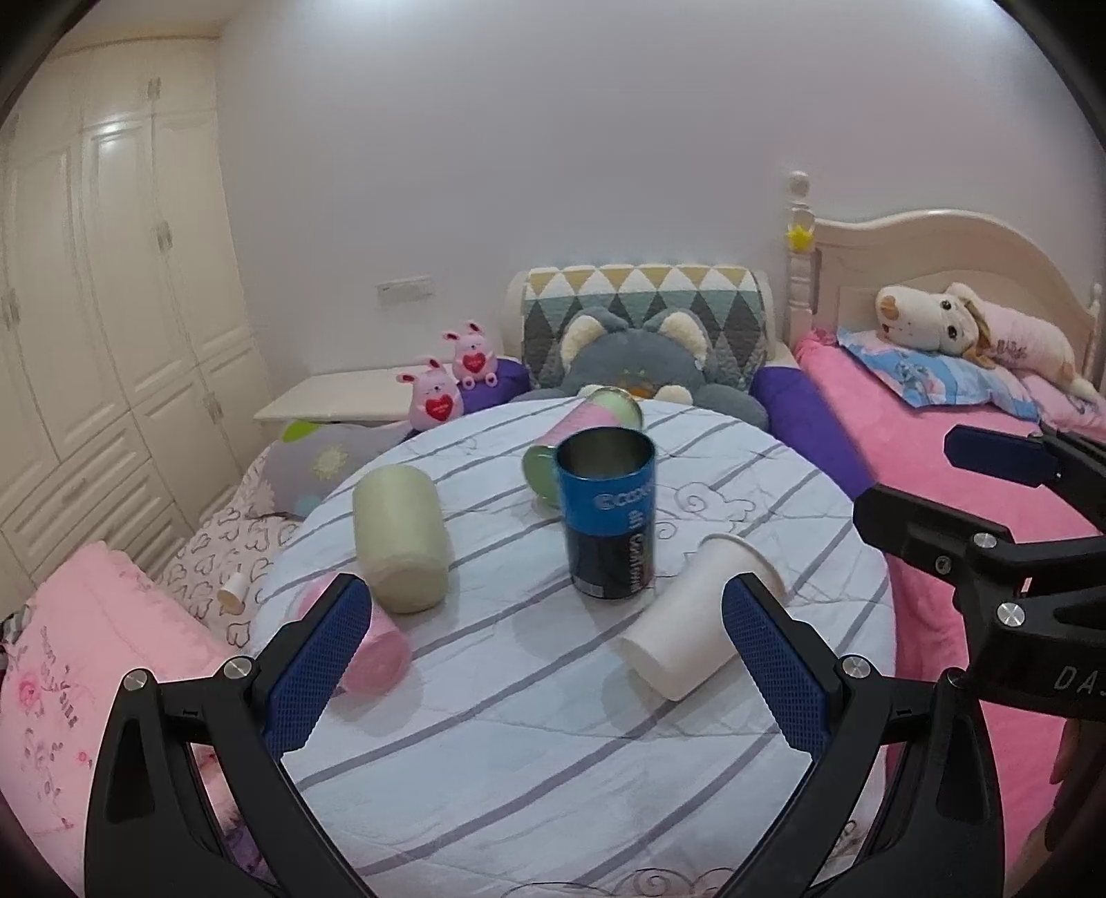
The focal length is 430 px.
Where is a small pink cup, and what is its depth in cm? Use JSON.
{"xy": [377, 649], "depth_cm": 21.9}
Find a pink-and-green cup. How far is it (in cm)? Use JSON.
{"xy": [619, 407], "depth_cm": 41.3}
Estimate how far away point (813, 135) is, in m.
0.742
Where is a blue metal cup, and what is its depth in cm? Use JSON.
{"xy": [608, 514], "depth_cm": 24.6}
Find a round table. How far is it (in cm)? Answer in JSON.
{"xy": [525, 759], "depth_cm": 19.2}
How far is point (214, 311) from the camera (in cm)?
138.1
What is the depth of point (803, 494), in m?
0.346
